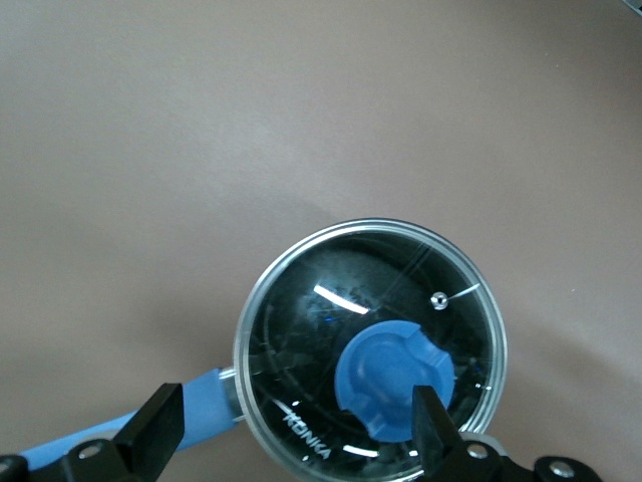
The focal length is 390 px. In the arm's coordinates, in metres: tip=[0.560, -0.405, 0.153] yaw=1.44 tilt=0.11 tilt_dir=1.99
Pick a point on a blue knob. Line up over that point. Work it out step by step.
Blue knob: pixel (394, 393)
Going straight down, the gripper lands at: (295, 328)
Gap right in the picture ≈ 0.047 m
Gap up in the picture ≈ -0.013 m
Picture right, in the arm's axes = (cos(yaw), sin(yaw)) = (cos(1.44), sin(1.44)) = (0.130, 0.991)
Picture up, in the arm's axes = (-sin(yaw), cos(yaw)) = (-0.991, 0.130)
Move = gap right · picture right + gap up · picture up = 0.047 · (0.130, 0.991) + (-0.013) · (-0.991, 0.130) = (0.019, 0.045) m
Target = tip + move = (0.560, -0.405) + (0.019, 0.045) = (0.579, -0.360) m
Length of the move = √(0.019² + 0.045²) = 0.049 m
Lined up before moving (within 0.02 m)? 0.049 ≥ 0.02, so no
